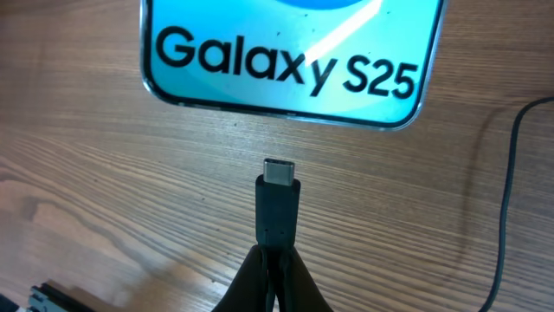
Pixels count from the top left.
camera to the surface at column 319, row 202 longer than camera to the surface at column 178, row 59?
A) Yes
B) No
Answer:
A
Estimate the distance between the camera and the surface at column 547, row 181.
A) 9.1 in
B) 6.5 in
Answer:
A
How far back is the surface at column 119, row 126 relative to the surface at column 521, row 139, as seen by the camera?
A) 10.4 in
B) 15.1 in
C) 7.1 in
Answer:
C
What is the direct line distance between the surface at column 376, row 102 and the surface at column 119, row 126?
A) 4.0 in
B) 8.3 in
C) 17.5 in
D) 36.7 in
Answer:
C
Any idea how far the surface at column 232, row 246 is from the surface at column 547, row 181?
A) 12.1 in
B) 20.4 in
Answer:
A
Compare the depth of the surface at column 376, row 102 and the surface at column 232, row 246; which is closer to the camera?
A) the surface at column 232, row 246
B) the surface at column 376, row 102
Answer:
B
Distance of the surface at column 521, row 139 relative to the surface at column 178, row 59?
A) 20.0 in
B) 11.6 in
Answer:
B
